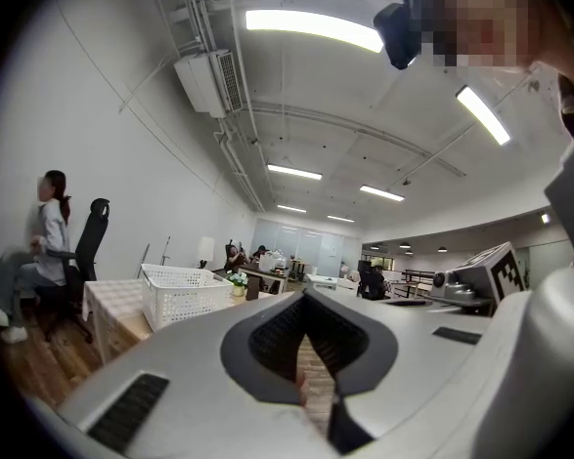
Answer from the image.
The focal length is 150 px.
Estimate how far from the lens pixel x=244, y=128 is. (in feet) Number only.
8.8

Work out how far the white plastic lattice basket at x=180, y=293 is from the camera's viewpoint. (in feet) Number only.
1.4

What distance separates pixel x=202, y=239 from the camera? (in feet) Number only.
3.4

